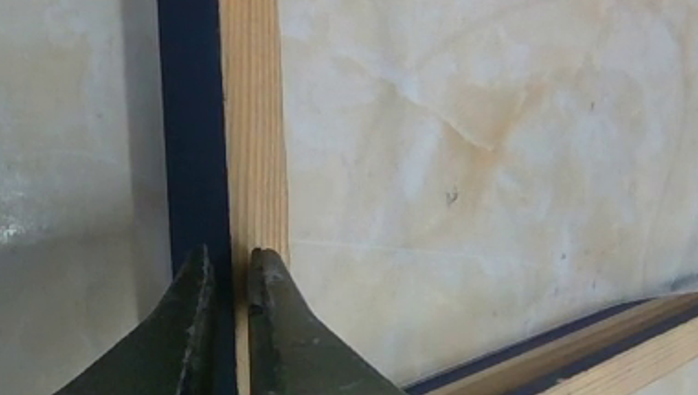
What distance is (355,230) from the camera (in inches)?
7.90

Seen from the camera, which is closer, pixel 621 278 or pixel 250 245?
pixel 250 245

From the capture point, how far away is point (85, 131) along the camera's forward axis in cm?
14.4

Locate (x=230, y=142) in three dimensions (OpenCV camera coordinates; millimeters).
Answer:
(-23, -11, 150)

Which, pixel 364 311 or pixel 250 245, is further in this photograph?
pixel 364 311

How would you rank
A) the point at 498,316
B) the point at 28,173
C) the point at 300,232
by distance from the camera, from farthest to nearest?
the point at 498,316 > the point at 300,232 > the point at 28,173

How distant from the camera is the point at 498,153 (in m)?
0.25

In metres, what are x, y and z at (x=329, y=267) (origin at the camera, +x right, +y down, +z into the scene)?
(-0.005, 0.017, 0.194)

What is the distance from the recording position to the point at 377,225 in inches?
8.15

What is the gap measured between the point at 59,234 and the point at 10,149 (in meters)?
0.02

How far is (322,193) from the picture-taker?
7.56 inches

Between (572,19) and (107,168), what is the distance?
0.608ft

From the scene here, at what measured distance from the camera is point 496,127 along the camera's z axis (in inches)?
9.69

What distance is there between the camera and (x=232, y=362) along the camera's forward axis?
3.64 inches

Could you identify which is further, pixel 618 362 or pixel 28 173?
pixel 618 362

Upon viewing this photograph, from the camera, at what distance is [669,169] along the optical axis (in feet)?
1.11

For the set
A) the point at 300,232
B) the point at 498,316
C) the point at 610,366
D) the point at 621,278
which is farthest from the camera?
the point at 621,278

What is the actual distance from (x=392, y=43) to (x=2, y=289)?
118 mm

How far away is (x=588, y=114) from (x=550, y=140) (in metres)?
0.03

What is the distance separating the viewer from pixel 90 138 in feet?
0.48

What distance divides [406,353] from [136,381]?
5.53 inches

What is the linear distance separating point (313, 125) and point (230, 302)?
0.08 meters

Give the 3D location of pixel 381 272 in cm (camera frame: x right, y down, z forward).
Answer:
(0.7, 1.9, 20.8)
